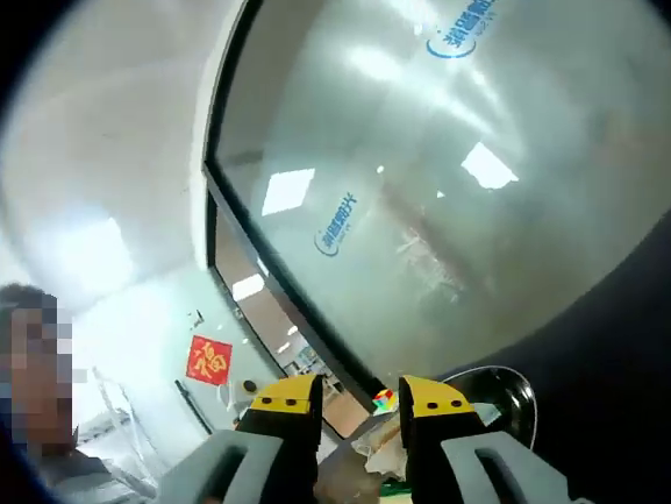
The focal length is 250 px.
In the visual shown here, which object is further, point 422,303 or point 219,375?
point 219,375

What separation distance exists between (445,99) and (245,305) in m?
1.795

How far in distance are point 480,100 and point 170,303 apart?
7.133 ft

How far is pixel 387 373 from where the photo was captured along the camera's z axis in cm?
78.2

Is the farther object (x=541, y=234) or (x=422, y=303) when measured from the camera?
(x=422, y=303)

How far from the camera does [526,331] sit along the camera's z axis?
403 millimetres

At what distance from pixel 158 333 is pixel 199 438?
2.697 feet

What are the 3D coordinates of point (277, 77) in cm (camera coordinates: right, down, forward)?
(-22.6, -63.0, 70.8)

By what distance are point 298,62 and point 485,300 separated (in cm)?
87.7

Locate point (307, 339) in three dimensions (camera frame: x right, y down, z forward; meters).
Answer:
(-0.121, 0.363, 0.977)

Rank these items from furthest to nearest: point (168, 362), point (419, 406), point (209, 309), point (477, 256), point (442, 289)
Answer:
point (209, 309) → point (168, 362) → point (442, 289) → point (477, 256) → point (419, 406)

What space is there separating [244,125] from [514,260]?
3.642ft

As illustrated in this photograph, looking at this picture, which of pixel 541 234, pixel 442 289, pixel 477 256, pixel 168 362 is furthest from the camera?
pixel 168 362

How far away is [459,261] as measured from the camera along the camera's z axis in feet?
1.602

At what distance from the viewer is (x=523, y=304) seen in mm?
400

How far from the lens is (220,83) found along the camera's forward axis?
0.983 meters

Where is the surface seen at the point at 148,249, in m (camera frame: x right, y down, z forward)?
(-1.588, -0.035, 1.628)

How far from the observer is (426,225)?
0.522 meters

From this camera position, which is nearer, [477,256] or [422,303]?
[477,256]

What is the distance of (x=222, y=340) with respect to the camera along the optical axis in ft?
5.239

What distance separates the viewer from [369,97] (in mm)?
507

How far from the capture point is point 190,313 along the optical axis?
163.5cm

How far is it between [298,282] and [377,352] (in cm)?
41.7
